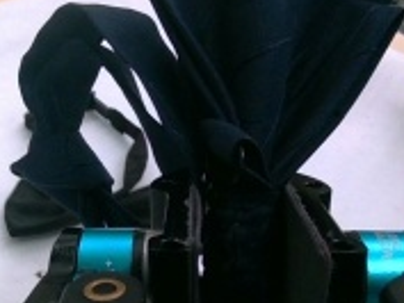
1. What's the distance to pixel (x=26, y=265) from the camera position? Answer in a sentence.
Its depth is about 26.2 cm.
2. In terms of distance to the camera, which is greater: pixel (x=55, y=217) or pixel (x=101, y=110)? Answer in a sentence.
Pixel (x=101, y=110) is farther.
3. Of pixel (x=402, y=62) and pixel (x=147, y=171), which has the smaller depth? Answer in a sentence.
Pixel (x=147, y=171) is closest.
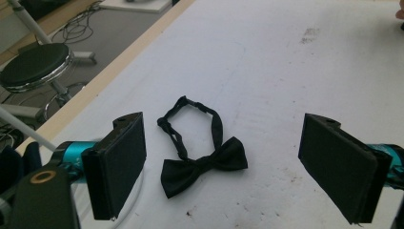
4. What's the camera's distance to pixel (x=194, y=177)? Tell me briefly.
22.5 cm, roughly.
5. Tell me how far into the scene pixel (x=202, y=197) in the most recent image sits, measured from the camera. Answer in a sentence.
The depth is 22.1 cm.
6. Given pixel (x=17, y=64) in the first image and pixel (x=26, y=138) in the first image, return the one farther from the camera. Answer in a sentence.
Pixel (x=17, y=64) in the first image, it's more distant.
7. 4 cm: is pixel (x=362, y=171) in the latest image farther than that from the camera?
Yes.
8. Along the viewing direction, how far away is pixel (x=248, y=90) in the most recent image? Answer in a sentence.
Its depth is about 30.7 cm.
